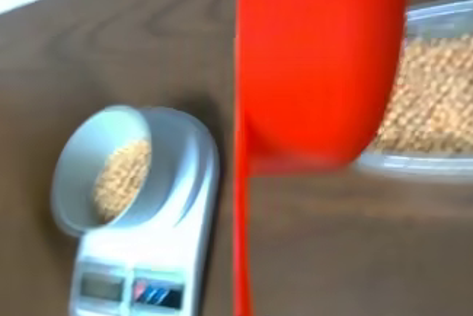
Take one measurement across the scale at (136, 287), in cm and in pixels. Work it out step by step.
Real span ≈ 14.9 cm
Edges: (52, 207), (209, 232)
Apparent span = √((209 - 52)² + (232 - 207)²) = 159 px
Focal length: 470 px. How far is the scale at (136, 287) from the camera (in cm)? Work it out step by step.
Depth = focal length · real span / apparent span = 470 · 14.9 / 159 = 44.0 cm
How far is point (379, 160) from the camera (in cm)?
31.0
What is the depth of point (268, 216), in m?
0.423
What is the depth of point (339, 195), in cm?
39.4
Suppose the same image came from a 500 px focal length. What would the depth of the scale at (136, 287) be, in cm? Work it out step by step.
Depth = focal length · real span / apparent span = 500 · 14.9 / 159 = 46.9 cm
